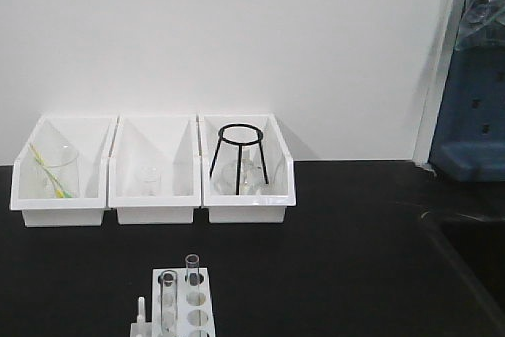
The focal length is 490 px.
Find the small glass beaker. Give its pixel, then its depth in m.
(147, 179), 0.957 m
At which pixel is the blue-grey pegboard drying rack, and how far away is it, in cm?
(470, 141), 100.8 cm
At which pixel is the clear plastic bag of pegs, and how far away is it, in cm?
(484, 23), 84.5 cm
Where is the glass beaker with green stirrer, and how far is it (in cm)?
(61, 164), 100.4 cm
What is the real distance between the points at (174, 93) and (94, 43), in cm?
18.3
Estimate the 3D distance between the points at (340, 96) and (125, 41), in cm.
44.3
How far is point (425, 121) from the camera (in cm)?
101.3
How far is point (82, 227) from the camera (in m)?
0.84
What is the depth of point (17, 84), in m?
0.97
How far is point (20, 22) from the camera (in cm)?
92.1
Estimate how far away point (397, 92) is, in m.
1.01
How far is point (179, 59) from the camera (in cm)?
95.6
